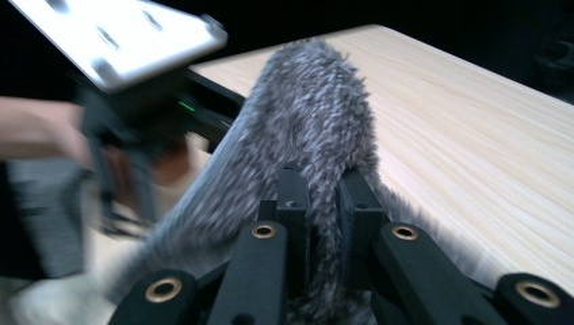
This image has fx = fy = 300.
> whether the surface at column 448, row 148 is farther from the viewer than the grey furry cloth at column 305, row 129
yes
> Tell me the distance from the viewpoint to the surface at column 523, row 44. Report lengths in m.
1.326 m
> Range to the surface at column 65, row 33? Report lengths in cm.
12.8 cm
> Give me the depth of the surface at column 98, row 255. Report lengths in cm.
25.2 cm
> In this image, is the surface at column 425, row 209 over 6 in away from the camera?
yes
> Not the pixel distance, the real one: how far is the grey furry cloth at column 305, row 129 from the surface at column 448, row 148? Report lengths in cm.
30.6 cm
